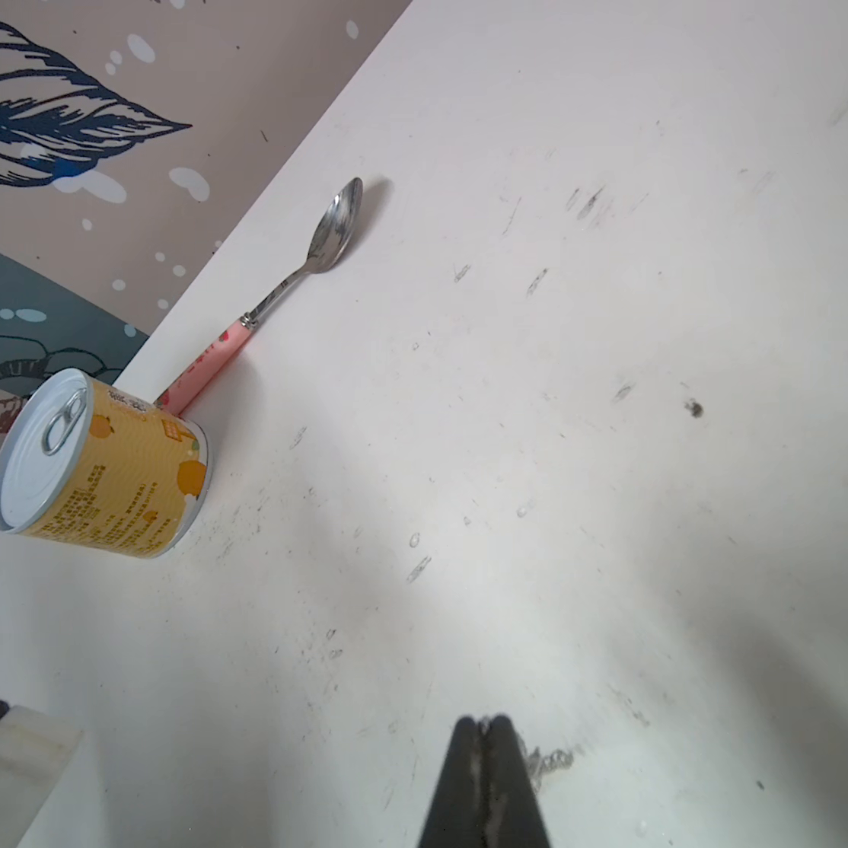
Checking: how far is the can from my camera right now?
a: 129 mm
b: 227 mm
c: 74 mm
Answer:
b
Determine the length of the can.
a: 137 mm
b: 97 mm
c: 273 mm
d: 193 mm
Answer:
b
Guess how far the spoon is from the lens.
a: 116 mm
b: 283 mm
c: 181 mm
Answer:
b
